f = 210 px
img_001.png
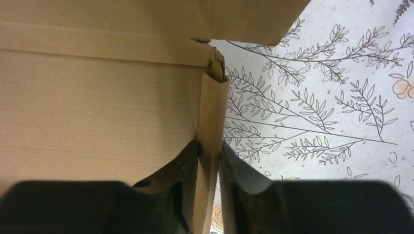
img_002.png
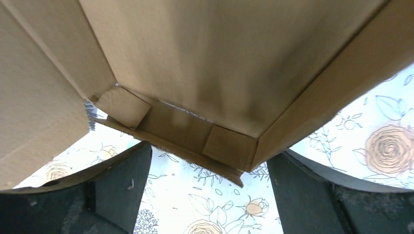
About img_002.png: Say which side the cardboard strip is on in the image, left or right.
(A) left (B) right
(A) left
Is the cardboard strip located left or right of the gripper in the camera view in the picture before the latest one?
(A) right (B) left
(B) left
